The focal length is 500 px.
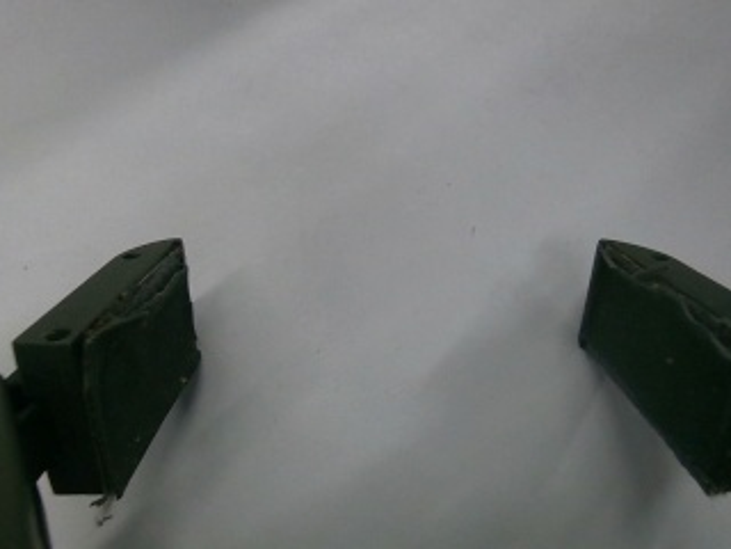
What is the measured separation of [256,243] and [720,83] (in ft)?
0.44

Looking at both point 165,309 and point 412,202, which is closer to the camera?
point 165,309

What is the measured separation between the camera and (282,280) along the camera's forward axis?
0.11m

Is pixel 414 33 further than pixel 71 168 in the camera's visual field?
Yes

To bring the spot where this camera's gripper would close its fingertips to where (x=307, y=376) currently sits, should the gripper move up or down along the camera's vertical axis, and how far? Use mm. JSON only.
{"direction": "down", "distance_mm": 18}

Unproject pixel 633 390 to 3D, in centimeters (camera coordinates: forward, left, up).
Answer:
(8.0, -4.3, -1.9)

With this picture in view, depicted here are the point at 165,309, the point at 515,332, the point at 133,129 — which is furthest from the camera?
the point at 133,129

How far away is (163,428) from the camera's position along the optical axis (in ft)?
0.31

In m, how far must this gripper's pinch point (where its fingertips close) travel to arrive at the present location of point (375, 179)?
0.03

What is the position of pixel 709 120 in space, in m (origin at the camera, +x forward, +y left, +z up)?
(0.131, -0.091, 0.041)

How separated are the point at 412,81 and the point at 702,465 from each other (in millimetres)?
108

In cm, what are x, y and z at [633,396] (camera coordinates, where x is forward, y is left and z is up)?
(8.0, -4.3, -2.0)

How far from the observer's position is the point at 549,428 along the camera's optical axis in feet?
0.32

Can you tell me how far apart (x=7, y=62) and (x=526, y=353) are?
15.4 cm

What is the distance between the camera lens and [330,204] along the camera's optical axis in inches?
4.60

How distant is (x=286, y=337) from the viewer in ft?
0.34

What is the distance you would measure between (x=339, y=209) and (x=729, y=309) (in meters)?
0.08

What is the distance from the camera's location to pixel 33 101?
0.13m

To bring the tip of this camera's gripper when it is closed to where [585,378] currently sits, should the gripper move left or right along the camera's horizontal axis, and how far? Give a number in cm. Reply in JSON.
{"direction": "right", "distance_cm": 3.7}

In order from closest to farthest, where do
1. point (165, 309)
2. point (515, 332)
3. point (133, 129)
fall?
1. point (165, 309)
2. point (515, 332)
3. point (133, 129)

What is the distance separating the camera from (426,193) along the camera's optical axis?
0.12 metres

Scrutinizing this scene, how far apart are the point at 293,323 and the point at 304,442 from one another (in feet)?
0.08

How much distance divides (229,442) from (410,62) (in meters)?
0.11

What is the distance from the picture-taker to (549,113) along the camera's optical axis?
0.13 m

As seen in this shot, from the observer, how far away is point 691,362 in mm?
69

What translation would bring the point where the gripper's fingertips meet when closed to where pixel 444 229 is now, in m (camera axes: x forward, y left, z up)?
(0.003, -0.010, 0.012)

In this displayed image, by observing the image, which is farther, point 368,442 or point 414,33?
point 414,33
